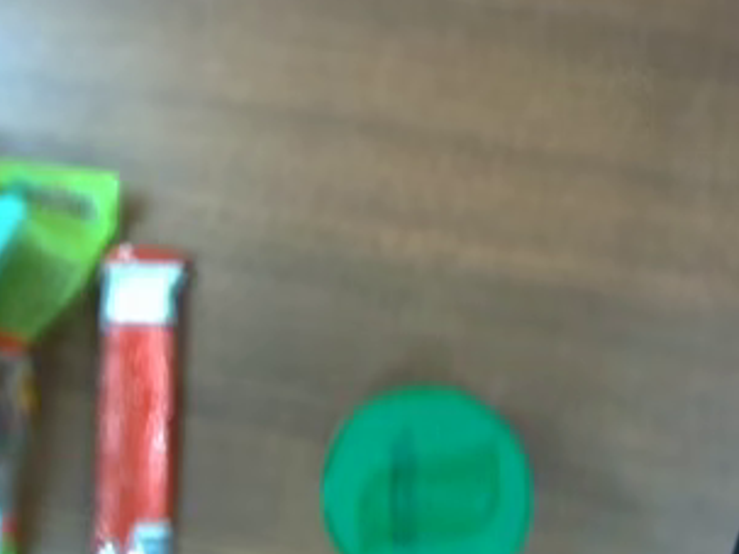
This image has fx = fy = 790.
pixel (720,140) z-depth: 34.0cm
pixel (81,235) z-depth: 33.3cm
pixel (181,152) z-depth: 34.6cm
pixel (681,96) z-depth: 34.3cm
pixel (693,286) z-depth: 33.3cm
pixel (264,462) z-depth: 33.0cm
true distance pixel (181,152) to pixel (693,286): 22.6cm
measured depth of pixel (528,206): 33.9cm
